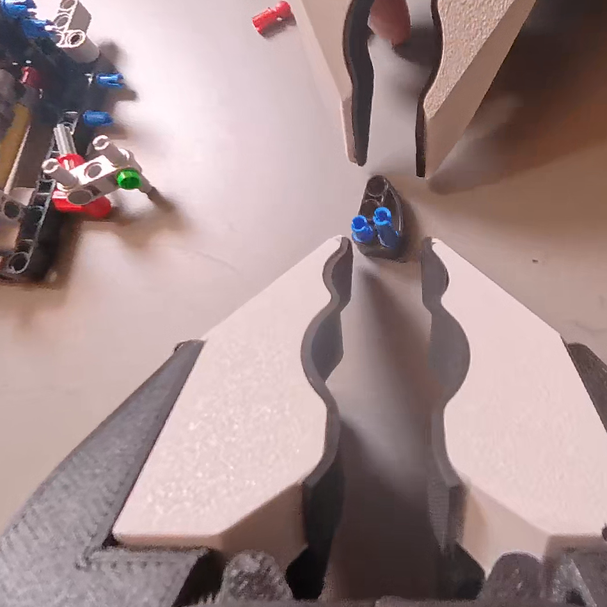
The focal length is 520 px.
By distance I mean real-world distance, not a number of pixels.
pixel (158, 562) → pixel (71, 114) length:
17.4 cm
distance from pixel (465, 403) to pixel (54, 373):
14.2 cm
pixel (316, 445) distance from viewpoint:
7.6 cm
